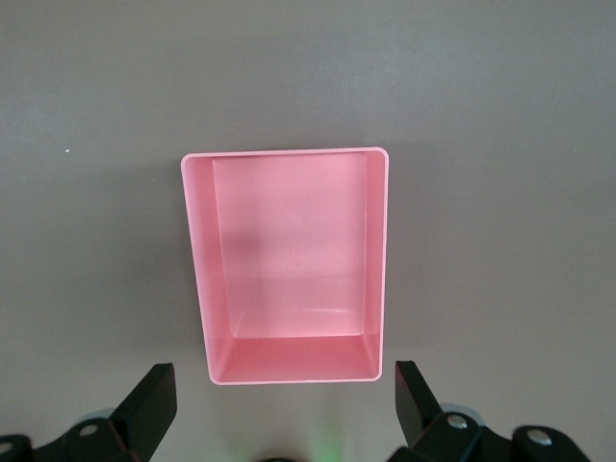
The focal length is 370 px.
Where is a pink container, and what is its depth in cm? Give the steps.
Pixel: (287, 225)
Edges: (284, 151), (290, 381)
Size in the image = √((290 - 284)² + (381 - 151)²) = 230 px
Actual size ≈ 32.4 cm
Distance from the camera = focal length · actual size / size in the image = 370 · 32.4 / 230 = 52.1 cm
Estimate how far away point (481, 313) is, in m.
0.598
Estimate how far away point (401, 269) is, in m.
0.575
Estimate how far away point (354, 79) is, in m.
0.492
